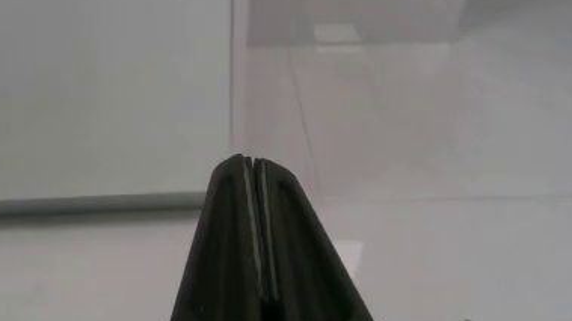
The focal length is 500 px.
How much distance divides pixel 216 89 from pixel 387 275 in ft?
1.42

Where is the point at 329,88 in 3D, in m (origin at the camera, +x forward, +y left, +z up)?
(1.190, -0.097, 0.165)

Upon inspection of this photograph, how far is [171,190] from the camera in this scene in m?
0.81

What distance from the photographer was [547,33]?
1.42m

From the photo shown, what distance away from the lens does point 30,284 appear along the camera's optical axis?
2.470ft

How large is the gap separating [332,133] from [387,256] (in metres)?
0.31

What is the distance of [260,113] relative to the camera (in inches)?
43.60

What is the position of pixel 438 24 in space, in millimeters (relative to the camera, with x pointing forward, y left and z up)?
(1388, -393, 353)

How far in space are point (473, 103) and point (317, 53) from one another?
378mm

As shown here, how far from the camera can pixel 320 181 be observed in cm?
98.7

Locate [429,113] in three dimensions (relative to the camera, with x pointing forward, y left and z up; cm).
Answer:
(115.3, -31.1, 10.0)

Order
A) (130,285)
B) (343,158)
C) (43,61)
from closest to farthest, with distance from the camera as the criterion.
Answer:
(43,61) < (130,285) < (343,158)

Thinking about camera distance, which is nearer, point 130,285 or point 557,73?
point 130,285

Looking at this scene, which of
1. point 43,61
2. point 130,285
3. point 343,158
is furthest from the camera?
point 343,158

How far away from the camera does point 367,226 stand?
922mm

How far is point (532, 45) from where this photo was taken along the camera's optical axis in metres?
1.37

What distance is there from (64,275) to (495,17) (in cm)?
129.5

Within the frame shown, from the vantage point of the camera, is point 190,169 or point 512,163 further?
point 512,163

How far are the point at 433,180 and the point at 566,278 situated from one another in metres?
0.27

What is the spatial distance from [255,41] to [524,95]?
64.9 centimetres

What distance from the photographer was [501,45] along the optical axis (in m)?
1.36

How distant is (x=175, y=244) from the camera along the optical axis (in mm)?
840

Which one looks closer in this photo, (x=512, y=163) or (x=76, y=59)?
(x=76, y=59)
